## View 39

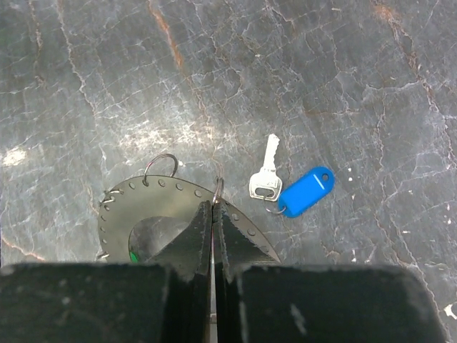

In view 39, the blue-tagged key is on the right.
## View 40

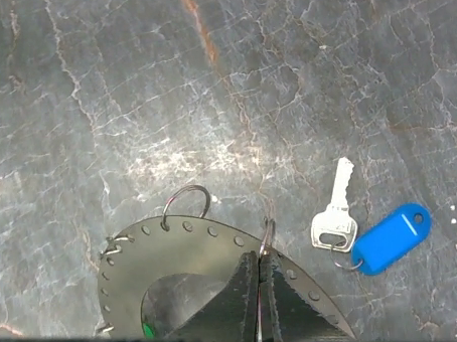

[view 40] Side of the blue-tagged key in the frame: right.
